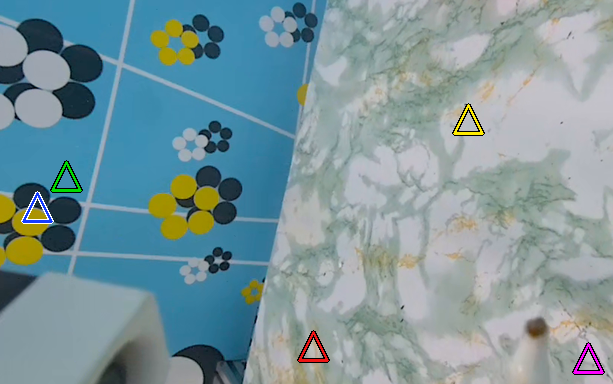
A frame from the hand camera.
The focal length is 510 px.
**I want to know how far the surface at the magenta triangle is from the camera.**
The surface at the magenta triangle sits 240 mm from the camera.

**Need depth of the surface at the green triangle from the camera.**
Seen from the camera, the surface at the green triangle lies at a depth of 636 mm.

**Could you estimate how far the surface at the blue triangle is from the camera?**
Seen from the camera, the surface at the blue triangle lies at a depth of 634 mm.

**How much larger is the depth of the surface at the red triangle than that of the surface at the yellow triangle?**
How much farther the surface at the red triangle is than the surface at the yellow triangle from the camera: 163 mm.

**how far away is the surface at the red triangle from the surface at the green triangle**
Measured point to point, the surface at the green triangle and the surface at the red triangle are 312 mm apart.

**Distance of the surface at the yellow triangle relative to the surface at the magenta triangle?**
The estimated distance from the surface at the yellow triangle to the surface at the magenta triangle is 182 mm.

